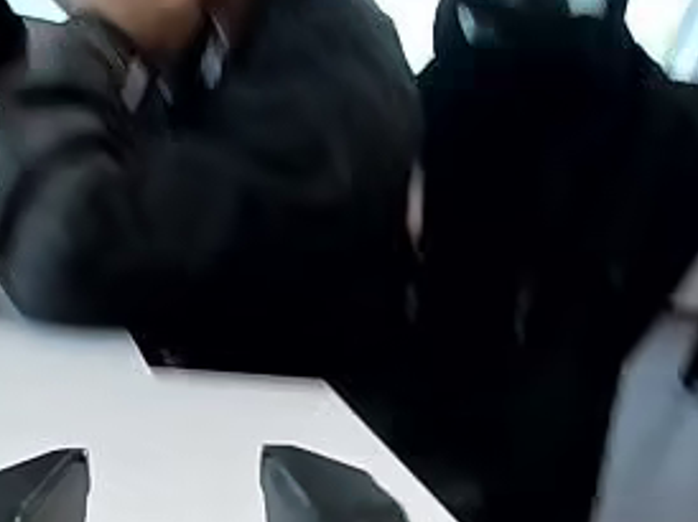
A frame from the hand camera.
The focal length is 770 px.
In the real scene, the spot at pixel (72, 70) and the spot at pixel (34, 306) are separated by 166 millimetres, point to point.
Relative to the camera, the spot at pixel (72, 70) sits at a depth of 548 millimetres.
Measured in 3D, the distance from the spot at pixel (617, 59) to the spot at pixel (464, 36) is 158 millimetres.
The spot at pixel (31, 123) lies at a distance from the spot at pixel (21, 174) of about 35 millimetres.
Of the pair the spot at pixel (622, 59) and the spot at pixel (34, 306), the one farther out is the spot at pixel (622, 59).
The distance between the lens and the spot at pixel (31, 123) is 520 millimetres.
